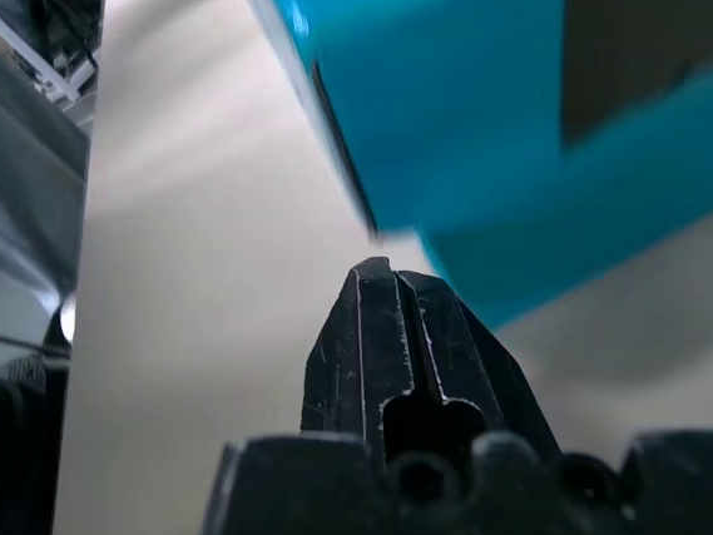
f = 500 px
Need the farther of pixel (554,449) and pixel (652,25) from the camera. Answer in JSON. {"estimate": "pixel (652,25)"}
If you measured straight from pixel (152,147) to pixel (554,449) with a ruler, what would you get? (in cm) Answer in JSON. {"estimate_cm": 25.4}
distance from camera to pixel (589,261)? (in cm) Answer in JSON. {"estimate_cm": 12.4}
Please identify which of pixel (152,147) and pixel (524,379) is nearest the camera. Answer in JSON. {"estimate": "pixel (524,379)"}
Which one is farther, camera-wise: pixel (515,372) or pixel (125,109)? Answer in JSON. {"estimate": "pixel (125,109)"}
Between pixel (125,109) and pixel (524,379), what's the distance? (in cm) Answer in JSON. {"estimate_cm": 30.2}
